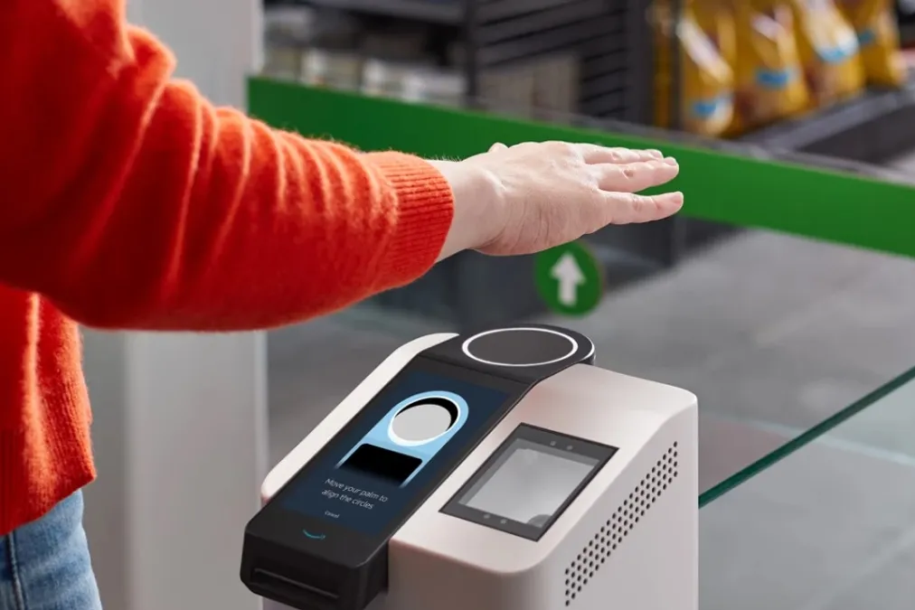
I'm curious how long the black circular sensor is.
roughly 9 cm

